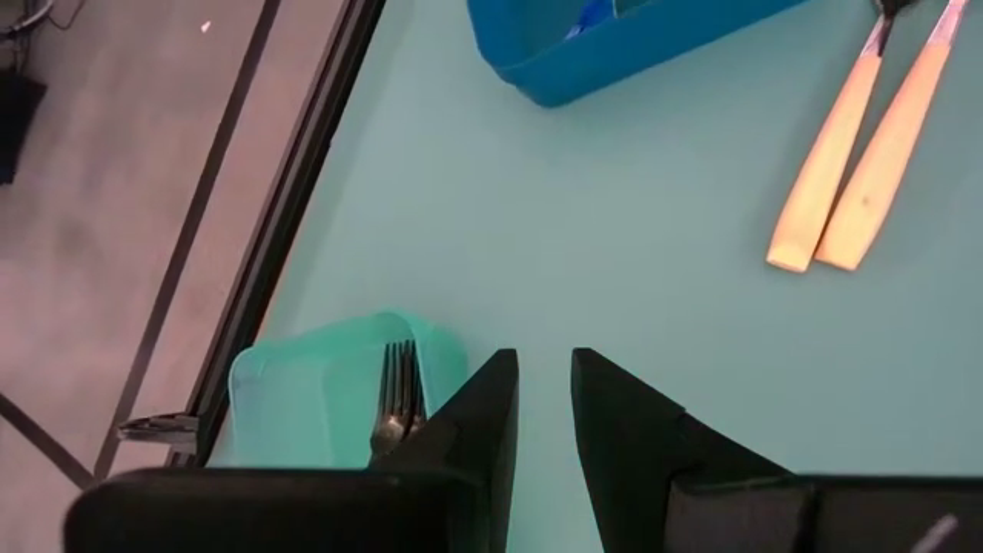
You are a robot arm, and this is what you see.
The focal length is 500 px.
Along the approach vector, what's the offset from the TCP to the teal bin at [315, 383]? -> Roughly 19.2 cm.
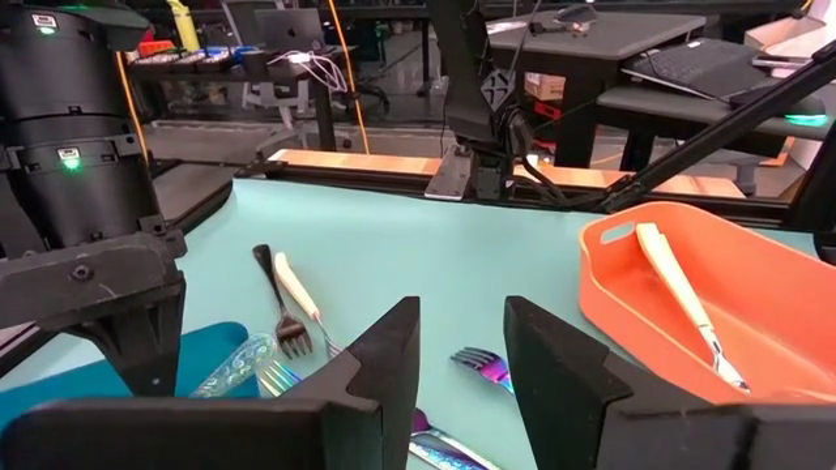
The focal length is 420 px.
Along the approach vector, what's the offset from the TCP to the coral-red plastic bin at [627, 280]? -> Roughly 28.0 cm.
